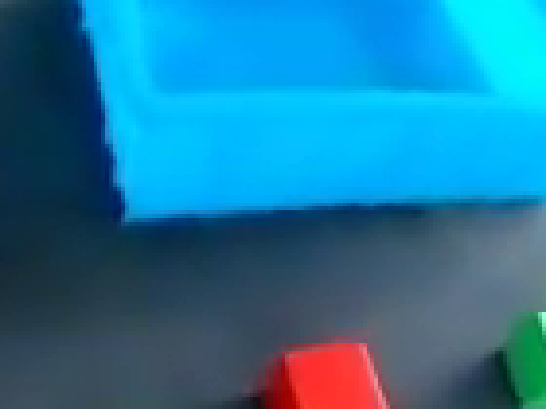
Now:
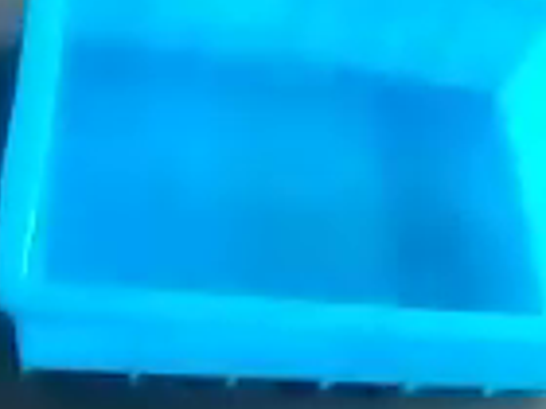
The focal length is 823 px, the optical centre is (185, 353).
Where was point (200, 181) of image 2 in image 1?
[222, 70]
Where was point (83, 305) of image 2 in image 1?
[196, 106]
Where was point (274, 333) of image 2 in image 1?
[340, 130]
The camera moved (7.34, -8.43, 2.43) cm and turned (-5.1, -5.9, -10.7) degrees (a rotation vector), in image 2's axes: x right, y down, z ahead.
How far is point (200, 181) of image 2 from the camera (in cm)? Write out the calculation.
Same point in image 1: (222, 70)
Lens distortion: too large to triangulate
Depth by eye ≈ 31.7 cm
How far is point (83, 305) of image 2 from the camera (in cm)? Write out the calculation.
Same point in image 1: (196, 106)
Lens distortion: too large to triangulate
Depth by eye ≈ 22.1 cm
